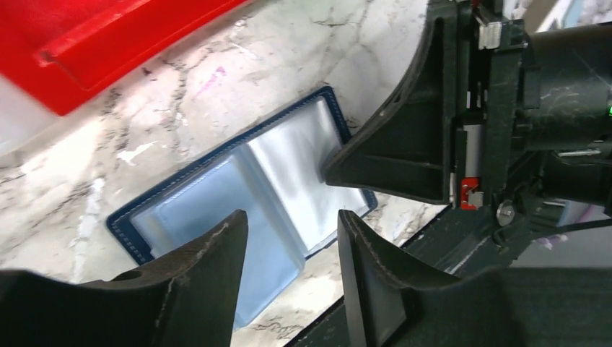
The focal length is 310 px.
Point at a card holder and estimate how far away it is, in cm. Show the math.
Pixel: (258, 176)
Edges: (215, 150), (293, 278)
Size in pixels = sqrt((293 - 215)^2 + (278 - 150)^2) = 150 px
Physical size ≈ 10.1 cm
Depth = focal length * physical size / size in pixels = 310 * 10.1 / 150 = 20.9 cm
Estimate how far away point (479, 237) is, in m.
0.334
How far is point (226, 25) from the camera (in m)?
0.181
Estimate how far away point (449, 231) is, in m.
0.310
